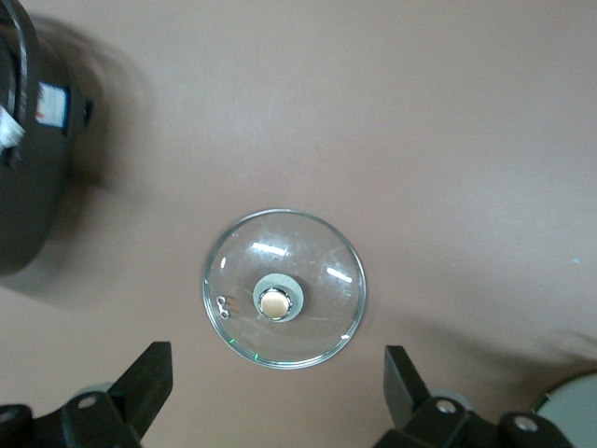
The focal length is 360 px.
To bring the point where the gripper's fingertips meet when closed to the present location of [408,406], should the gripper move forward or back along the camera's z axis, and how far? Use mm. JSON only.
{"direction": "back", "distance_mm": 47}

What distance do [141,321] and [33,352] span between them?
20.4cm

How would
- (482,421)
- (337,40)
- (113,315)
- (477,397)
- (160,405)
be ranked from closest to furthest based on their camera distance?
(482,421) < (160,405) < (337,40) < (477,397) < (113,315)

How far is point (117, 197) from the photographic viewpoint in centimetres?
54.7

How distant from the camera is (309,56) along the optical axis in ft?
1.614

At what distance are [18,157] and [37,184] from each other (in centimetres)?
5.3

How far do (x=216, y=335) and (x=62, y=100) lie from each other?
38.4 cm

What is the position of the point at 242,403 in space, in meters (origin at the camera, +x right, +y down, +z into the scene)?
(-0.092, 0.277, 0.567)

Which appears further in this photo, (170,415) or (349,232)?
(170,415)

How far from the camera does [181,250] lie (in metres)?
0.546

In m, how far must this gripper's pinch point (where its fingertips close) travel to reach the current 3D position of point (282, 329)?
0.385

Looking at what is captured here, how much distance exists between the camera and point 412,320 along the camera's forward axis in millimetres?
522

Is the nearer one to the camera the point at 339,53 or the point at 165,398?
the point at 165,398

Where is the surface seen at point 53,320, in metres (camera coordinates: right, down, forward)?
(-0.404, 0.151, 0.584)

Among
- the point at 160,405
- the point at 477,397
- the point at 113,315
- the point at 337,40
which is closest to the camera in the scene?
the point at 160,405

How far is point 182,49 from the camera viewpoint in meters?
0.508

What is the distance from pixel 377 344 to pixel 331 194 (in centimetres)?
23.1

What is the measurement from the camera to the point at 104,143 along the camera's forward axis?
538mm

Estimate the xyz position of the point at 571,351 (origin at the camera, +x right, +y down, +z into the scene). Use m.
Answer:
(0.380, 0.173, 0.504)

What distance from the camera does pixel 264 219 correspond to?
52.5cm

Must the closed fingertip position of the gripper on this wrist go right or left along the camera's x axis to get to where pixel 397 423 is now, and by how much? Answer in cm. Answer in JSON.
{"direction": "right", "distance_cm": 4.4}

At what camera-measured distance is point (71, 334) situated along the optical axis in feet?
1.917

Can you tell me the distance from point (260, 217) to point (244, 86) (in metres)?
0.186

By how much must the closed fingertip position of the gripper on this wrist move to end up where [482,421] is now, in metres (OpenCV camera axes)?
(0.065, -0.004, -0.056)

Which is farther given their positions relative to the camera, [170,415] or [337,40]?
[170,415]

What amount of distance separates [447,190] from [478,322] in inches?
7.63

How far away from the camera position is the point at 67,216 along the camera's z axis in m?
0.558
